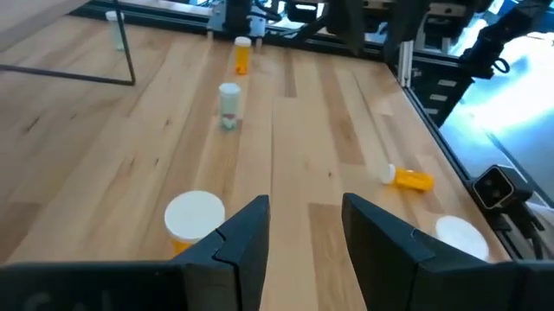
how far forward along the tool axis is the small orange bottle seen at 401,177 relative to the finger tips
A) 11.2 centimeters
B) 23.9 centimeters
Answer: B
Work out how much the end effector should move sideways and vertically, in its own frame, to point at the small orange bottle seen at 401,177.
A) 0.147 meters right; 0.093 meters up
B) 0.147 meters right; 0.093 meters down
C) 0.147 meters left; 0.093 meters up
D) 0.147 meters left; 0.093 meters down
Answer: B
